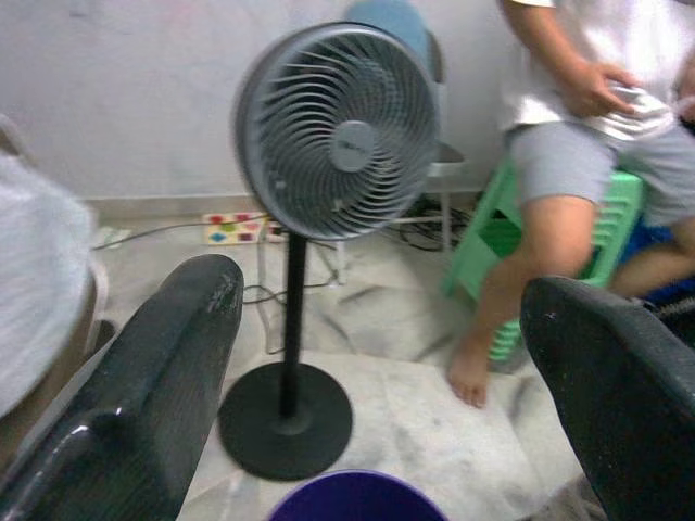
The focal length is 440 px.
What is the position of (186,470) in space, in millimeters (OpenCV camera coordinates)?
(-28, 35, 75)

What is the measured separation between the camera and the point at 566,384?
0.08 meters

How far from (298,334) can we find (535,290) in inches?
29.52

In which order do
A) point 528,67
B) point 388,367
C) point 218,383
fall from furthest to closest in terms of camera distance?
point 388,367
point 528,67
point 218,383

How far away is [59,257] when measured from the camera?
0.31m

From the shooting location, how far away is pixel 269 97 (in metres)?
0.47

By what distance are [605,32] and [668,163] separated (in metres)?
0.32

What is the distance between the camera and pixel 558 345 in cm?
8.8

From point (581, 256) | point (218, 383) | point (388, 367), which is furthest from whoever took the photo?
point (388, 367)

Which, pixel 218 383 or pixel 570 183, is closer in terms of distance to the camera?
pixel 218 383

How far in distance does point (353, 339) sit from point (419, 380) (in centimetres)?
20.2

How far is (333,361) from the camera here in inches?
43.77

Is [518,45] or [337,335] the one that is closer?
[518,45]

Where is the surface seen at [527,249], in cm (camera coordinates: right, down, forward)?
(34.3, -2.5, 86.5)

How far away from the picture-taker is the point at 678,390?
60 millimetres

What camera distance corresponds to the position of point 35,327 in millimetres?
283

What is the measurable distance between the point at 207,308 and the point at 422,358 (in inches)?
44.73

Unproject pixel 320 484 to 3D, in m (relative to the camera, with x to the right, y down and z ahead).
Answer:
(-0.041, 0.300, 0.596)

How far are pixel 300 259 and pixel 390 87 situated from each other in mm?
321

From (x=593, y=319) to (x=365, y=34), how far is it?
1.588ft

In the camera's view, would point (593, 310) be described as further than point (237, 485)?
No

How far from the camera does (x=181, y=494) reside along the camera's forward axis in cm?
7.5

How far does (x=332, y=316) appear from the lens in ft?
4.06
